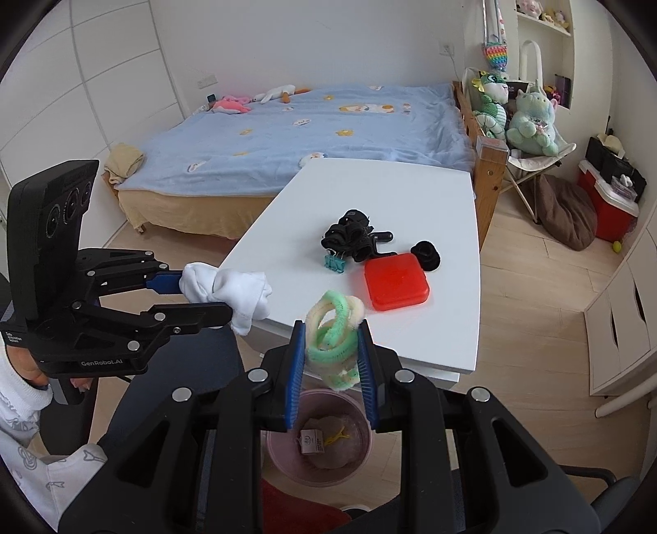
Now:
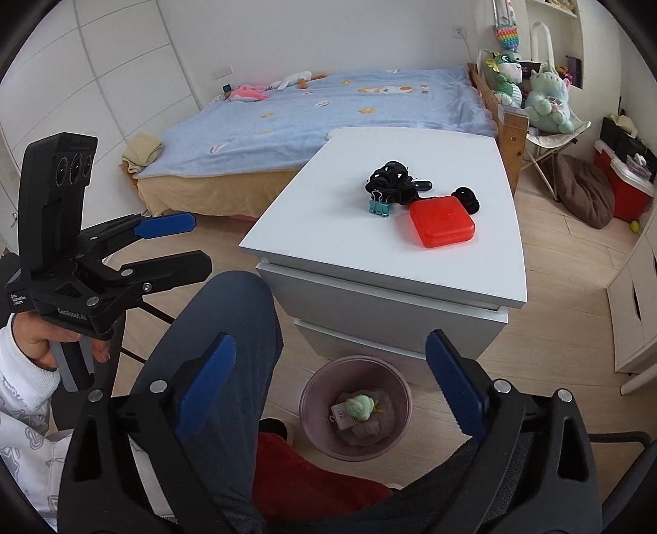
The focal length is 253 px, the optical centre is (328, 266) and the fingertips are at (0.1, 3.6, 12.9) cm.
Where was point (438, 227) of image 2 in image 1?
[389, 292]
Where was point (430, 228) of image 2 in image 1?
[380, 293]
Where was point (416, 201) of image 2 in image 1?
[372, 260]
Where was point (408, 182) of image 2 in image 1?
[364, 239]
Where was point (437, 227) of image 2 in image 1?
[388, 292]
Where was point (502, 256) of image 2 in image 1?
[455, 321]
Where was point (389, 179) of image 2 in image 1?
[344, 236]
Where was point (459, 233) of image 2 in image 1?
[412, 298]
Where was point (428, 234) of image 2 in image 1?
[378, 300]
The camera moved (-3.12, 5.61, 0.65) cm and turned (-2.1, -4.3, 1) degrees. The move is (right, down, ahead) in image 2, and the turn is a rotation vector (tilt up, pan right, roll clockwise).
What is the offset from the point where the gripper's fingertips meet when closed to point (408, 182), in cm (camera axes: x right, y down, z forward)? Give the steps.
In image 1: (364, 239)
Lens distortion: too large to triangulate
Depth by eye ≈ 27.1 cm
Right of the camera ≈ 9.3 cm
Down from the camera ≈ -9.7 cm
From the fingertips = (right, down, depth) − fingertips = (9.3, -9.7, 27.1) − (0.1, 3.6, 12.9) = (9.2, -13.3, 14.2) cm
Between the fingers? no
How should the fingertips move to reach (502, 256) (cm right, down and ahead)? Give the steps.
In image 1: (455, 321)
Lens distortion: too large to triangulate
Depth by eye ≈ 22.0 cm
Right of the camera ≈ 18.3 cm
Down from the camera ≈ -1.0 cm
From the fingertips = (right, down, depth) − fingertips = (18.3, -1.0, 22.0) − (0.1, 3.6, 12.9) = (18.2, -4.6, 9.1) cm
Between the fingers? no
